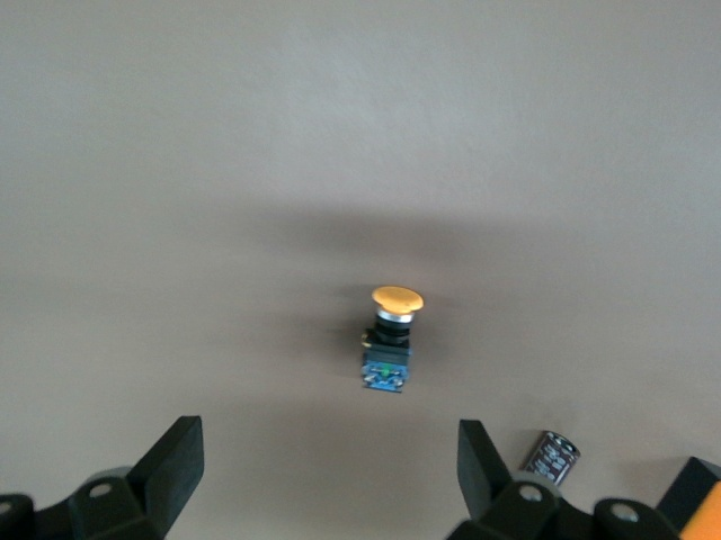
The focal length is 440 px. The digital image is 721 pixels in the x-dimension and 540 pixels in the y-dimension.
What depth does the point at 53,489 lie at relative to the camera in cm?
41.3

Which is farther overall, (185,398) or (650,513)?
(185,398)

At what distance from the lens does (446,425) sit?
1.249ft

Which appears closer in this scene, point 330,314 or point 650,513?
point 650,513

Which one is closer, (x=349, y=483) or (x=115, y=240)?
(x=115, y=240)

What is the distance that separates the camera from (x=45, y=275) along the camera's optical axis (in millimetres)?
361

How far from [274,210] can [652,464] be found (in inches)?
15.50

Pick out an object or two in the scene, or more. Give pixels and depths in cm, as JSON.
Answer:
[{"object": "small black ribbed block", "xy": [683, 493], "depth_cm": 37.5}, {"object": "button", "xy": [388, 339], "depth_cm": 33.4}]

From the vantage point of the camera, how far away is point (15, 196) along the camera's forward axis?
346 millimetres

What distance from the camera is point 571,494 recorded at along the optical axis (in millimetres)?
392

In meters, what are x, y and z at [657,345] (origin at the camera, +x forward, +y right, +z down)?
(0.355, 0.242, 0.061)

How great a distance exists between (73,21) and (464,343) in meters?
0.383

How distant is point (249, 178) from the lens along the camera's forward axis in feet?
1.100

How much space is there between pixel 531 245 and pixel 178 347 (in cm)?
30.3

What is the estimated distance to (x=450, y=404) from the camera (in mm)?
375

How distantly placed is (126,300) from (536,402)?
358 millimetres

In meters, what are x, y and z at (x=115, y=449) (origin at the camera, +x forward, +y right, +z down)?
(0.400, -0.229, 0.165)

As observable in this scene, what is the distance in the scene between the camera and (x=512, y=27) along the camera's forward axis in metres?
0.303
